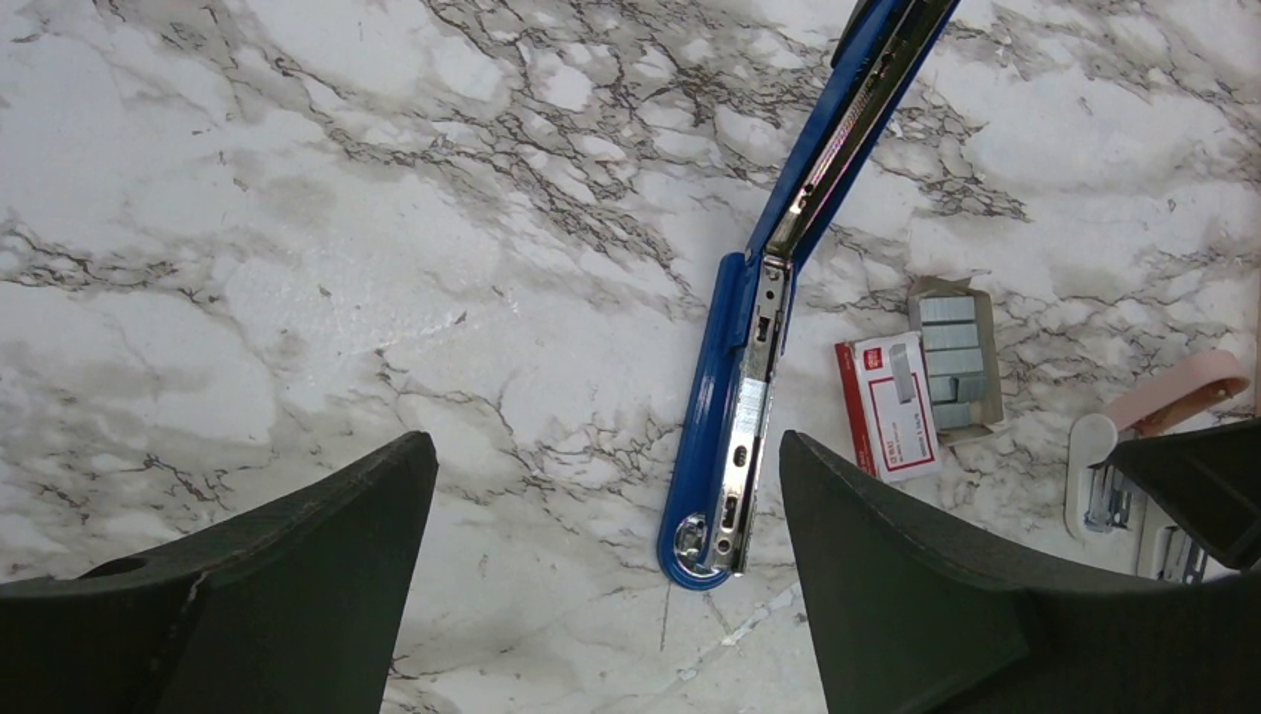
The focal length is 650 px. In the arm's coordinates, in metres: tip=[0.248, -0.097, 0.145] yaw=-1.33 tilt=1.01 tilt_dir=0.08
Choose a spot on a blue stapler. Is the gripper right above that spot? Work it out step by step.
Blue stapler: at (707, 521)
Spot straight below the gripper: (541, 444)
Offset right in the image ≈ 0.067 m
Offset up in the image ≈ -0.033 m
Image right, in the arm's axes = (cos(yaw), sin(yaw)) = (cos(-1.33), sin(-1.33)) = (0.238, -0.971)
Image up, in the arm's axes = (-sin(yaw), cos(yaw)) = (0.971, 0.238)
Move = offset right · image right + offset up · image up = 0.067 · (0.238, -0.971) + (-0.033) · (0.971, 0.238) = (-0.016, -0.073) m
New position = tip + move = (0.248, -0.097) + (-0.016, -0.073) = (0.232, -0.170) m
Distance to move = √((-0.016)² + (-0.073)²) = 0.075 m
Lined up (within 0.02 m)? 0.075 ≥ 0.02, so no
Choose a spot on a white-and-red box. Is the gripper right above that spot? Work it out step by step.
White-and-red box: at (882, 363)
Spot straight below the gripper: (541, 444)
Offset right in the image ≈ 0.157 m
Offset up in the image ≈ 0.037 m
Image right, in the arm's axes = (cos(yaw), sin(yaw)) = (cos(-1.33), sin(-1.33)) = (0.238, -0.971)
Image up, in the arm's axes = (-sin(yaw), cos(yaw)) = (0.971, 0.238)
Move = offset right · image right + offset up · image up = 0.157 · (0.238, -0.971) + 0.037 · (0.971, 0.238) = (0.073, -0.144) m
New position = tip + move = (0.248, -0.097) + (0.073, -0.144) = (0.321, -0.241) m
Distance to move = √(0.073² + (-0.144)²) = 0.161 m
Lined up (within 0.02 m)? 0.161 ≥ 0.02, so no
